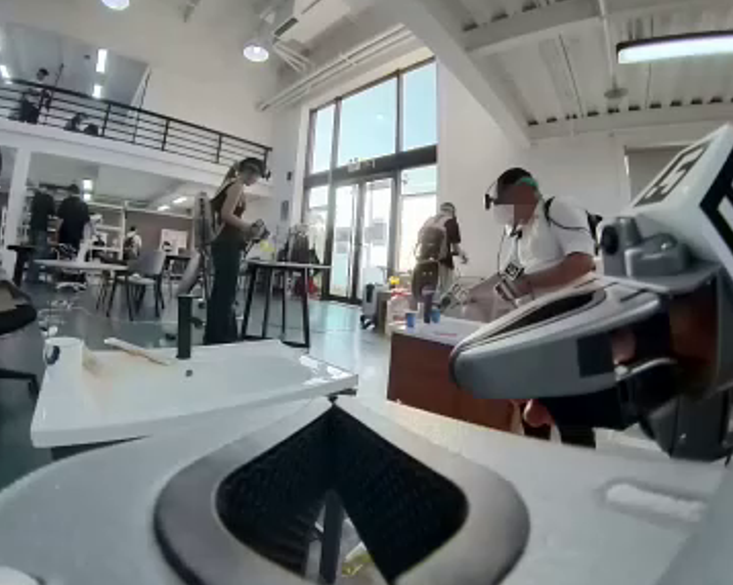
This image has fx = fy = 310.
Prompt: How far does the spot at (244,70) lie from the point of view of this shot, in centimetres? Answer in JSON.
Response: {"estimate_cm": 537.0}

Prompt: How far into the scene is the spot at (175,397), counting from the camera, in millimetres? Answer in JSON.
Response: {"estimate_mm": 574}

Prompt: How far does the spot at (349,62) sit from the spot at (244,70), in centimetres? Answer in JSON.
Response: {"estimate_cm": 262.7}

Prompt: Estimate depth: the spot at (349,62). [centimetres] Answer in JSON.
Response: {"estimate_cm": 454.1}

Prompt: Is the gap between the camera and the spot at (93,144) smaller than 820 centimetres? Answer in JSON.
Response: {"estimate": true}

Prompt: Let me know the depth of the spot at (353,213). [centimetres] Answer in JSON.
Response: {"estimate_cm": 543.2}

